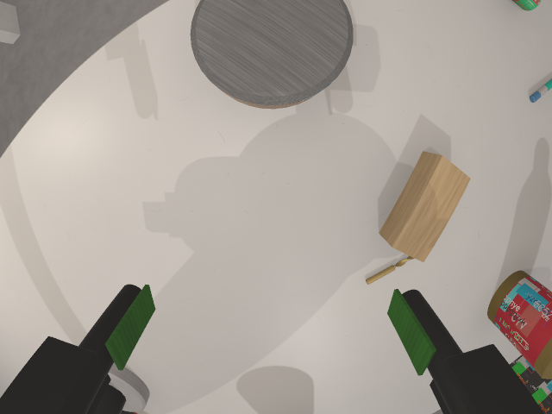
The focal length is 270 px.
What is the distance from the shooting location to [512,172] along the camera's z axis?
170 millimetres

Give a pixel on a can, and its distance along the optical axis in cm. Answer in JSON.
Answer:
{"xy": [272, 47], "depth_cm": 11.3}

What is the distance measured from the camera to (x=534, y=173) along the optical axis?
0.559 ft

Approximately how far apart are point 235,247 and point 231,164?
57mm

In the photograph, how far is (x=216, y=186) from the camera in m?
0.169

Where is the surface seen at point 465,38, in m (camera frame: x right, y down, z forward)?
(0.145, -0.129, 0.138)

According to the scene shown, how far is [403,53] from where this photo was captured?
0.474 ft

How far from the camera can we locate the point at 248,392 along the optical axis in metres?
0.234

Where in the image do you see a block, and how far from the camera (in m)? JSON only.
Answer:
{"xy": [424, 206], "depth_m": 0.151}

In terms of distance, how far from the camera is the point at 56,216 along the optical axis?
6.76 inches

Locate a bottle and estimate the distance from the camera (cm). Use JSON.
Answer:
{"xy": [525, 319], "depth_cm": 15.7}

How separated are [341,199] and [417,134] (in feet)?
0.235

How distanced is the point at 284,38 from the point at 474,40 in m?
0.161

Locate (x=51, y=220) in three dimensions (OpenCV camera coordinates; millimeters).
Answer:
(-194, 12, 173)

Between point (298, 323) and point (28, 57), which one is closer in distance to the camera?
point (298, 323)

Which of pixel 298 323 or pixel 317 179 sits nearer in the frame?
pixel 317 179

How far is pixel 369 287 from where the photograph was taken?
196 mm

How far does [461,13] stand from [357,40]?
3.99 inches

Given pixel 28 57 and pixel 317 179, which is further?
pixel 28 57

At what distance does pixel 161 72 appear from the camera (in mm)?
145
